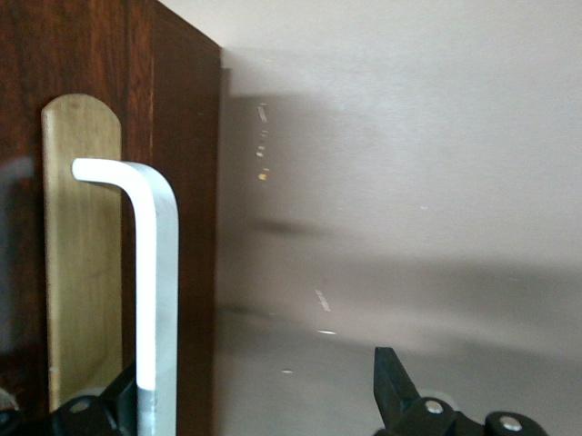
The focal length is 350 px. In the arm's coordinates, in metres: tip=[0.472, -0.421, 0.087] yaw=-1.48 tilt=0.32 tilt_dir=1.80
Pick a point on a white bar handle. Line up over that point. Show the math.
White bar handle: at (150, 193)
Going straight down, the gripper lands at: (321, 290)
Offset right in the image ~ -0.021 m
Offset up in the image ~ 0.078 m
Image right, in the arm's axes = (cos(yaw), sin(yaw)) = (cos(-1.48), sin(-1.48)) = (0.091, -0.996)
Image up, in the arm's axes = (-sin(yaw), cos(yaw)) = (0.996, 0.091)
Move = offset right * image right + offset up * image up = -0.021 * (0.091, -0.996) + 0.078 * (0.996, 0.091) = (0.076, 0.028) m
Goal = tip + move = (0.472, -0.421) + (0.076, 0.028) = (0.548, -0.393) m
Length of the move = sqrt(0.076**2 + 0.028**2) = 0.081 m
Lined up to begin with (within 0.02 m)? 0.081 >= 0.02, so no
